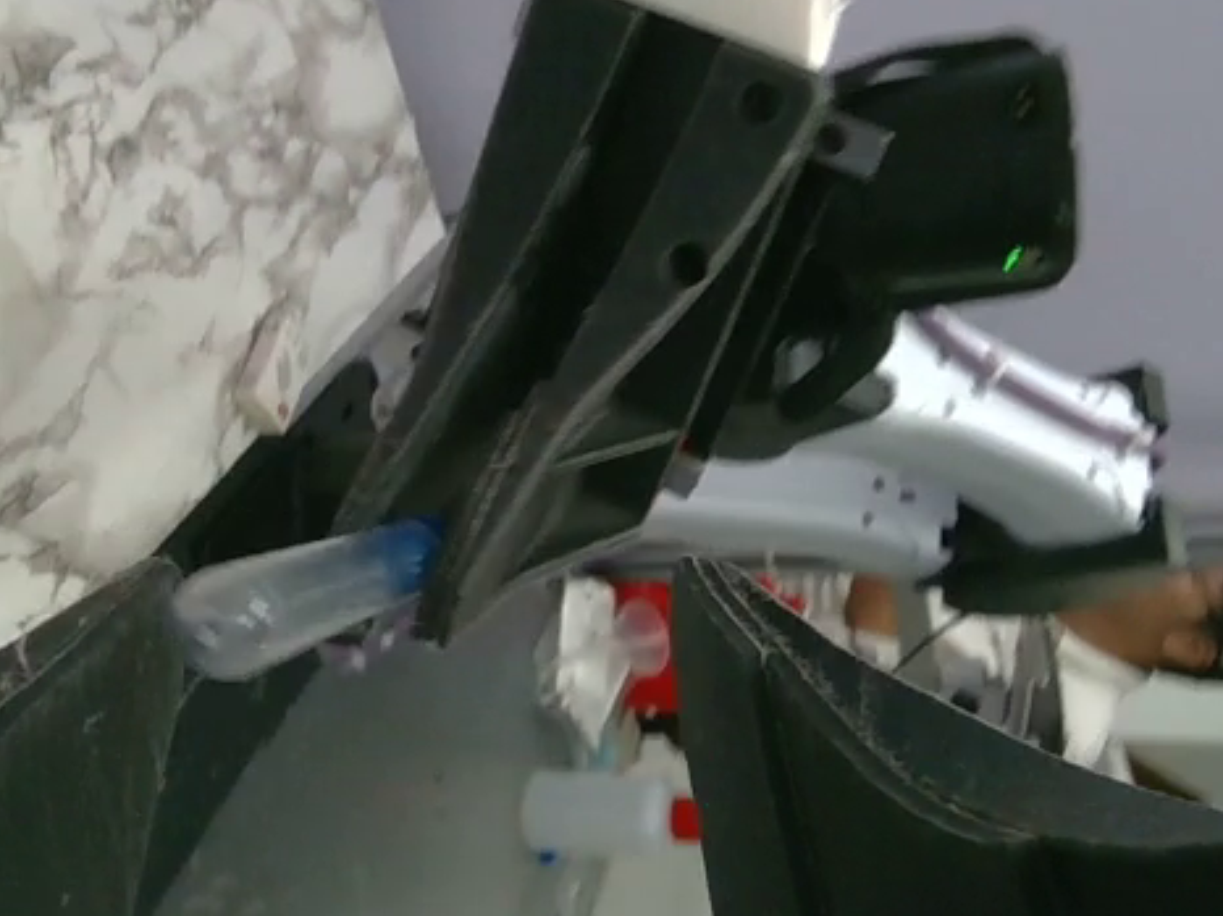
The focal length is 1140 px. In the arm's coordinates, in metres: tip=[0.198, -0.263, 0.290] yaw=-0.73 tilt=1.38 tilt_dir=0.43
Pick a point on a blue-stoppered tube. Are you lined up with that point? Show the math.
Blue-stoppered tube: pixel (271, 602)
Spot straight below the gripper: (339, 588)
Error right in the image ≈ -0.019 m
Error up in the image ≈ -0.004 m
Image right, in the arm's axes = (cos(yaw), sin(yaw)) = (cos(-0.73), sin(-0.73)) = (0.745, -0.667)
Image up, in the arm's axes = (-sin(yaw), cos(yaw)) = (0.667, 0.745)
Move = error right × image right + error up × image up = -0.019 × (0.745, -0.667) + (-0.004) × (0.667, 0.745) = (-0.017, 0.010) m
Goal = tip + move = (0.198, -0.263) + (-0.017, 0.010) = (0.181, -0.253) m
Distance to move = √((-0.017)² + 0.010²) = 0.01972 m
Lined up (within 0.02 m)? 0.01972 < 0.02, so yes
